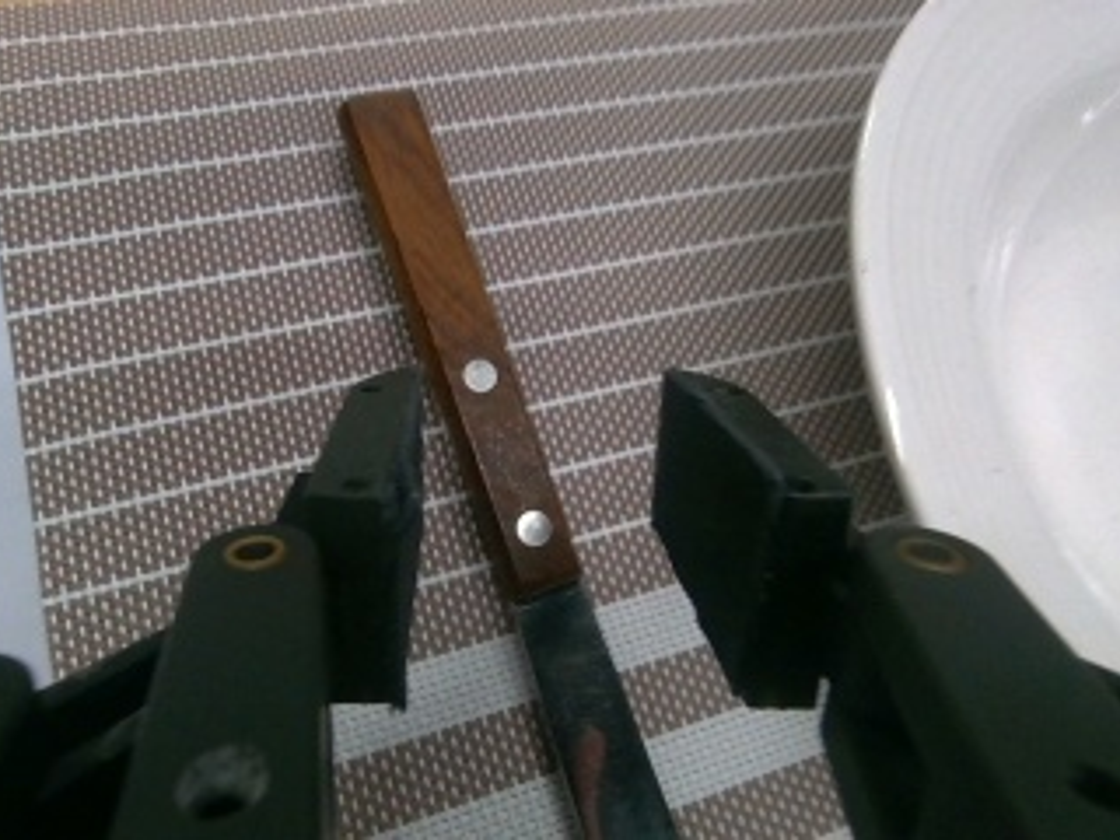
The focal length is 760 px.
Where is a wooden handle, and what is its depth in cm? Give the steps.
Location: (386, 131)
Endpoints: (373, 95), (548, 590)
Size in pixels = √((548 − 373)² + (590 − 95)²) = 525 px
Actual size ≈ 9.8 cm
Depth = focal length × actual size ÷ size in pixels = 760 × 9.8 ÷ 525 = 14.2 cm
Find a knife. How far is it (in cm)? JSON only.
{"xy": [617, 796], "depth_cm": 11.8}
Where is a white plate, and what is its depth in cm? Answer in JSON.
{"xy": [1030, 201], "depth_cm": 15.6}
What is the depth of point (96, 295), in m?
0.138
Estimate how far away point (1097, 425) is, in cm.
15.3
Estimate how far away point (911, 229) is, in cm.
12.5
